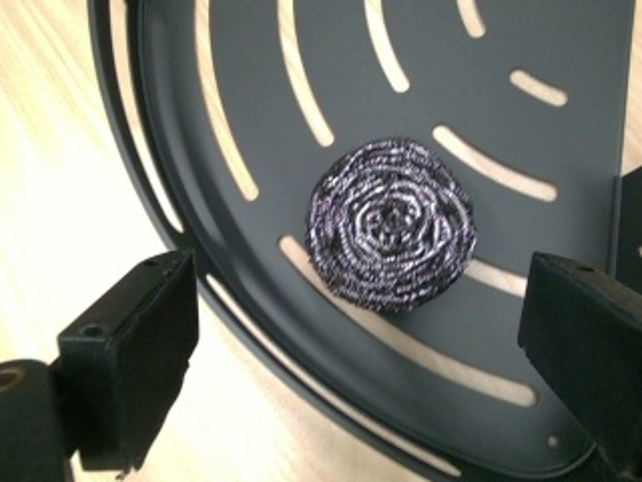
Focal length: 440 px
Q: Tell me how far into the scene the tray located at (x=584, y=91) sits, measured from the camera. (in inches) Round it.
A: around 7 inches
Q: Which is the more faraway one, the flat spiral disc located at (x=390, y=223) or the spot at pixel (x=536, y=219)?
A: the spot at pixel (x=536, y=219)
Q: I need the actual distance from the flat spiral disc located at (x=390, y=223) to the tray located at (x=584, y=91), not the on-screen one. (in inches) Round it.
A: around 4 inches
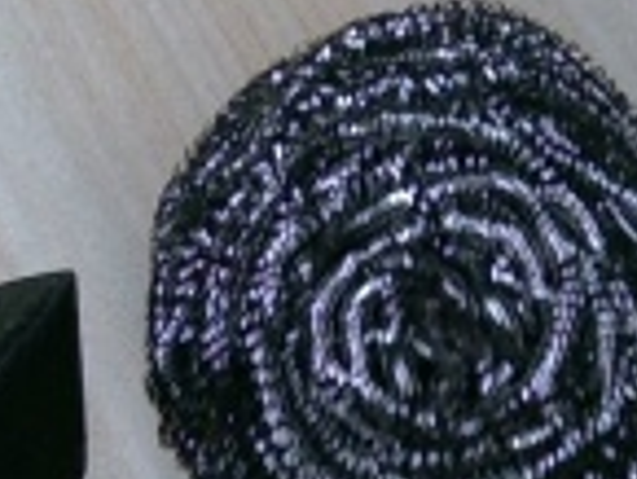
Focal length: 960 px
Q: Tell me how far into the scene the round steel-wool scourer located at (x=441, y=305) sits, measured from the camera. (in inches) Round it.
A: around 3 inches
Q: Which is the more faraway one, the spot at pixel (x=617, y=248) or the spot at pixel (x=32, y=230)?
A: the spot at pixel (x=32, y=230)
